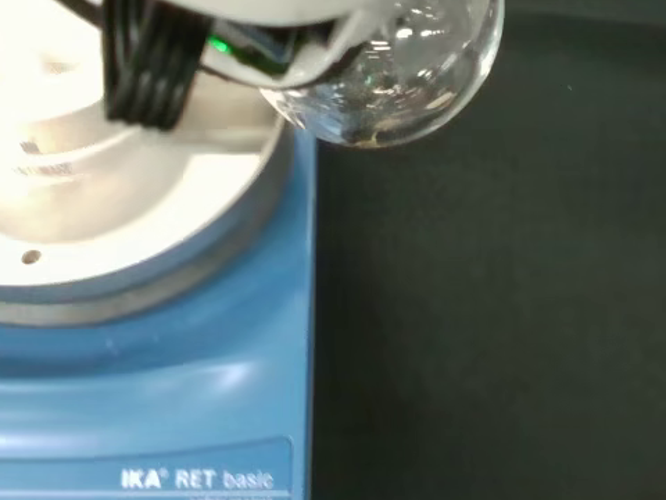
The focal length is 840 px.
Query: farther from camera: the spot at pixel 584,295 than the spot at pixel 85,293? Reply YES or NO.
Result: YES.
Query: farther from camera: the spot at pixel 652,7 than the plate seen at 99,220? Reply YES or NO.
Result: YES.
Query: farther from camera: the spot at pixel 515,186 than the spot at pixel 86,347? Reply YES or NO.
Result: YES.
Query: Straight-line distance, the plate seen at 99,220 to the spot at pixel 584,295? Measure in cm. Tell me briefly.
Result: Best guess: 19 cm.
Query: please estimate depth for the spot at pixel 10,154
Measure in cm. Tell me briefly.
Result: 25 cm or so.
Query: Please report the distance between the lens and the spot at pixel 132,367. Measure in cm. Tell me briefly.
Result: Approximately 26 cm.
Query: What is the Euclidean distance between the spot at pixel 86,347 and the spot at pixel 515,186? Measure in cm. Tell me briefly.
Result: It comes to 20 cm.
